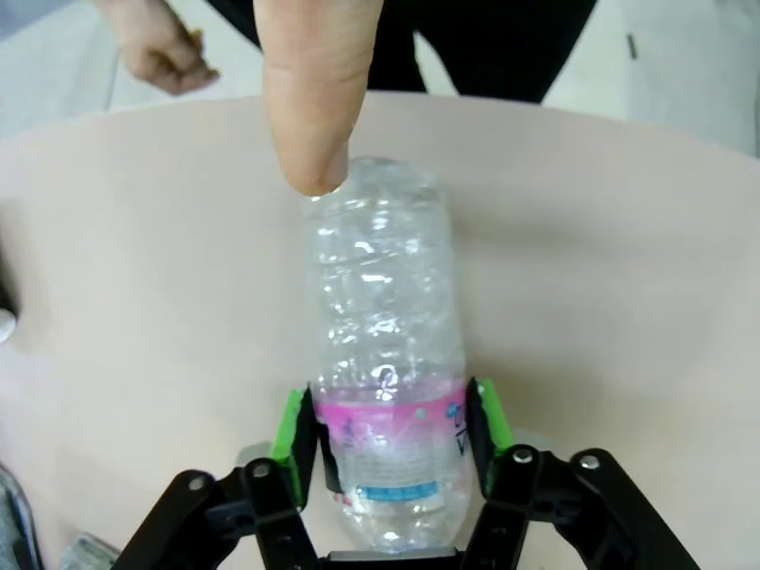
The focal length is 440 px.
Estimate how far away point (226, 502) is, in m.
0.09
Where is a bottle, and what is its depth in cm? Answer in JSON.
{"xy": [388, 385], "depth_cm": 13.0}
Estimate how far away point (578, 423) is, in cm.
16.3
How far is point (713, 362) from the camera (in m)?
0.15
